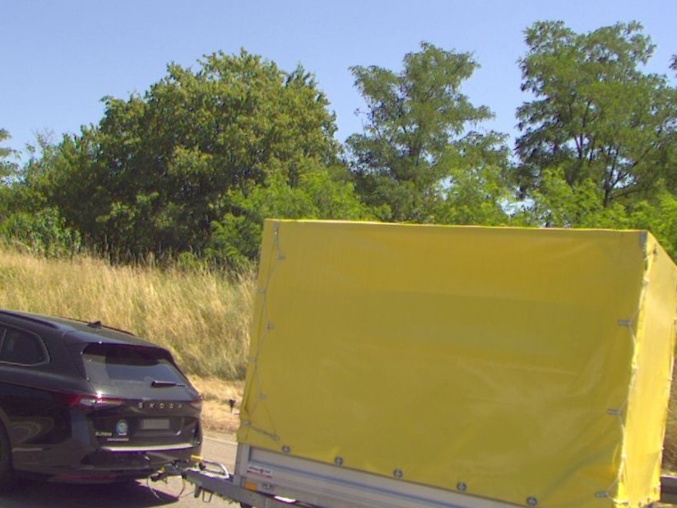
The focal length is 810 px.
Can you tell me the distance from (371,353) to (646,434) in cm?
155

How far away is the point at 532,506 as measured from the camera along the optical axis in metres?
4.30

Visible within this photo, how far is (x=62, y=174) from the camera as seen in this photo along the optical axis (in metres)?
29.8

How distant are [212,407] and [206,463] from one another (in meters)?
0.40

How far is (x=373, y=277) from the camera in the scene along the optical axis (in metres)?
4.92

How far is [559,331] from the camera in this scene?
4.41 metres

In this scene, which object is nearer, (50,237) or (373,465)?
(373,465)

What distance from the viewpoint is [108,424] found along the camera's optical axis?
5.60 meters

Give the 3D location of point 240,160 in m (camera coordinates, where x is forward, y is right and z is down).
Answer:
(26.02, -3.15, -2.84)

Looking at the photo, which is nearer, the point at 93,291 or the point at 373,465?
the point at 373,465

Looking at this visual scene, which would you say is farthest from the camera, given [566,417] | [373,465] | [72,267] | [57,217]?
[57,217]

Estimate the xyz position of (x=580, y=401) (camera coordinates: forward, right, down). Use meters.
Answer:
(4.30, 1.26, 0.75)

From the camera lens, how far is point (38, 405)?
5.93 m

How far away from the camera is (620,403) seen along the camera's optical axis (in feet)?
13.8

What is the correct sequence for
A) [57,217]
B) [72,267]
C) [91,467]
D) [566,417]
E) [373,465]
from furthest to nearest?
[57,217], [72,267], [91,467], [373,465], [566,417]

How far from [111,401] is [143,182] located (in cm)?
2269

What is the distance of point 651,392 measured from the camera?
13.6ft

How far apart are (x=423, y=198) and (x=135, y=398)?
21.9 metres

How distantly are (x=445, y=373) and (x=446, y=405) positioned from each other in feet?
0.57

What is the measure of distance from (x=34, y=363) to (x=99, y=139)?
83.9 feet

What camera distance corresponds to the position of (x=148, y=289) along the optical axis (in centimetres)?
1842

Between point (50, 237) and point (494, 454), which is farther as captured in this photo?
point (50, 237)

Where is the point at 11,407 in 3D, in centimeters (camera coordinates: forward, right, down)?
(612, -257, 115)
